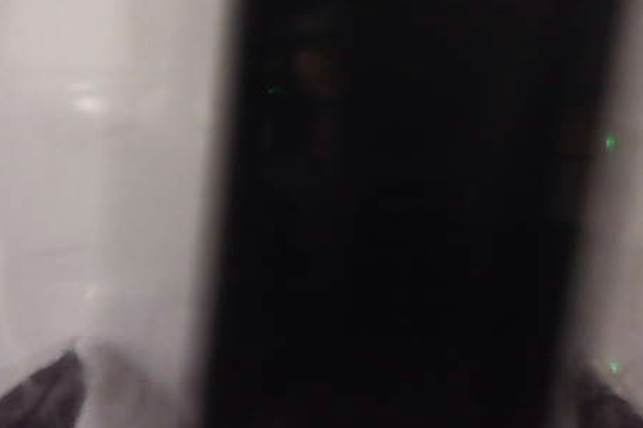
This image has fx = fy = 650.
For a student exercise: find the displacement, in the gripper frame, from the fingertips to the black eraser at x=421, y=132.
Right 1.4 centimetres / up 2.9 centimetres / forward 2.3 centimetres.
